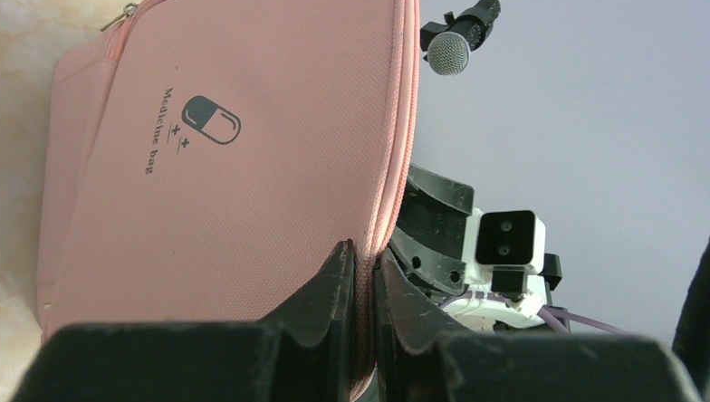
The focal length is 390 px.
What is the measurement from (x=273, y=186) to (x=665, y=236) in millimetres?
939

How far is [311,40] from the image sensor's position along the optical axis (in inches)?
7.56

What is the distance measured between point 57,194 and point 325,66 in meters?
0.24

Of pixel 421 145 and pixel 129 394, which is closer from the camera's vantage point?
pixel 129 394

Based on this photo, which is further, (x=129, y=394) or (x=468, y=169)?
(x=468, y=169)

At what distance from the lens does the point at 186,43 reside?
9.77 inches

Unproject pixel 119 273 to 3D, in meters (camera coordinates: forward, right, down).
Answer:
(0.220, -0.132, 0.041)

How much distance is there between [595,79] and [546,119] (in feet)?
0.39

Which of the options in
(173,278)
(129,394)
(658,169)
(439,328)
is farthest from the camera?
(658,169)

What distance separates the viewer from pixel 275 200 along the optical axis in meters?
0.17

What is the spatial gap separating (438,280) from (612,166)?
0.76 meters

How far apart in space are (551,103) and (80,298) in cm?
88.0

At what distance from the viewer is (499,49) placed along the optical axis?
33.41 inches

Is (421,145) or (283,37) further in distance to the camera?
(421,145)

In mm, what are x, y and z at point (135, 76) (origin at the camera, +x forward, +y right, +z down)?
(271, -151, -86)

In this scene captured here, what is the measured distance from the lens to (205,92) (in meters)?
0.22

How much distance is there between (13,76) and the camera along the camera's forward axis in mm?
297

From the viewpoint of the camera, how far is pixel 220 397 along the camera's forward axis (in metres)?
0.03

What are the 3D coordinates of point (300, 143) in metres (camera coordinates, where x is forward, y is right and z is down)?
(0.177, -0.025, -0.026)

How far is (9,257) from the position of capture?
278mm

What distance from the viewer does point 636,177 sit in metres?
0.80

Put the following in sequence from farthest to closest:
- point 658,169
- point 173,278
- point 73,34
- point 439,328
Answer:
point 658,169 → point 73,34 → point 173,278 → point 439,328
